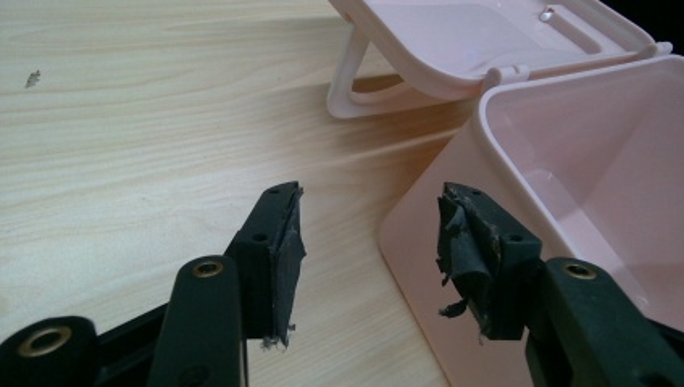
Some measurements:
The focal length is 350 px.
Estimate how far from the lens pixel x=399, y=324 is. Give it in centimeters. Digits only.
21.8
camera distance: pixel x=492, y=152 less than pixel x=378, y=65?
yes
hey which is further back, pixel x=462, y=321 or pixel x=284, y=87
pixel x=284, y=87
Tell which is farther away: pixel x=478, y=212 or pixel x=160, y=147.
pixel x=160, y=147
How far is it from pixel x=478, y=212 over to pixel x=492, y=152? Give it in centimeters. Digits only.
5.5
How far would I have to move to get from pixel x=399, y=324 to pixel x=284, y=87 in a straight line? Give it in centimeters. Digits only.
20.0
